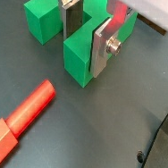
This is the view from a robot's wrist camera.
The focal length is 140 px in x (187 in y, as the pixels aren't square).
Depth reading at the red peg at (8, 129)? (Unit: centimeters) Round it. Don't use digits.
ten centimetres

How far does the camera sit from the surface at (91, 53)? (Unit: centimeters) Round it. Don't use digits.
thirteen centimetres

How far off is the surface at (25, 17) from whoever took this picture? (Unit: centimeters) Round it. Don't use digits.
twenty centimetres

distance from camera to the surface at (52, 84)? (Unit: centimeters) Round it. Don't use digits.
fifteen centimetres

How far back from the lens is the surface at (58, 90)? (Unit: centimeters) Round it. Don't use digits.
fifteen centimetres

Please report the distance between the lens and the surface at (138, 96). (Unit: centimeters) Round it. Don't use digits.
fifteen centimetres

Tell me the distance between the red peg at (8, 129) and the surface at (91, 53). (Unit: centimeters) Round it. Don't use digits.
eight centimetres

